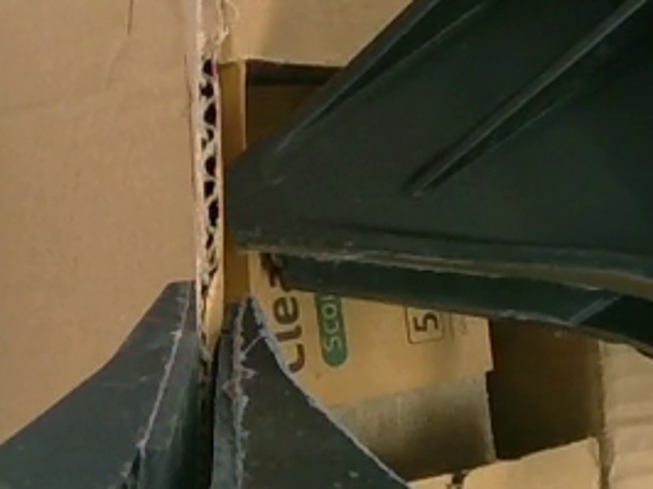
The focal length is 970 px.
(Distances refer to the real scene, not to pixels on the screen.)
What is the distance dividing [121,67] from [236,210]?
4.6 centimetres

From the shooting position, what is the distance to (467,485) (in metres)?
0.217

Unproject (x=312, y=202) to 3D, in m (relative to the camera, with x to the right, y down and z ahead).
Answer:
(-0.002, -0.007, 0.160)

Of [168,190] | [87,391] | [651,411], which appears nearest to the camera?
[87,391]

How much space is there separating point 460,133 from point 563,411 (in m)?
0.117

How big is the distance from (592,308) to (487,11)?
0.052 meters

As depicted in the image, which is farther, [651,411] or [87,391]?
[651,411]

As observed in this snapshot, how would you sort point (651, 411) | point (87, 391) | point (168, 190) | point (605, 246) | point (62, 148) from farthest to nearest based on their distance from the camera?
point (651, 411) → point (62, 148) → point (168, 190) → point (605, 246) → point (87, 391)

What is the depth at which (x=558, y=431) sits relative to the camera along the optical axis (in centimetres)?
24.7

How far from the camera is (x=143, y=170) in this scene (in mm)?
184

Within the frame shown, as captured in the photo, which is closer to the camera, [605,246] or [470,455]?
[605,246]

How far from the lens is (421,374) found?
23.3 cm

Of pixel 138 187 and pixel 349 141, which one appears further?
pixel 138 187

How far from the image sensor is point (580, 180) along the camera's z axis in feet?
0.477

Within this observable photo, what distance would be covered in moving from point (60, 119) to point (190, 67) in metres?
0.059

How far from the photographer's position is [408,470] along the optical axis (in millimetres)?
233

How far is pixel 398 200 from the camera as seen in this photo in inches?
6.08

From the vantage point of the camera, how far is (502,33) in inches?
5.93

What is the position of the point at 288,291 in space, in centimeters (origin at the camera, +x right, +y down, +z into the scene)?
(-0.8, 1.0, 20.8)

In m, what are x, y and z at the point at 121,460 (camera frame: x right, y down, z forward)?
(-0.017, 0.018, 0.082)

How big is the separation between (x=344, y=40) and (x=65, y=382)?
0.331 feet

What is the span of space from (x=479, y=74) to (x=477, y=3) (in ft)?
0.037

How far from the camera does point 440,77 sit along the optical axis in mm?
154
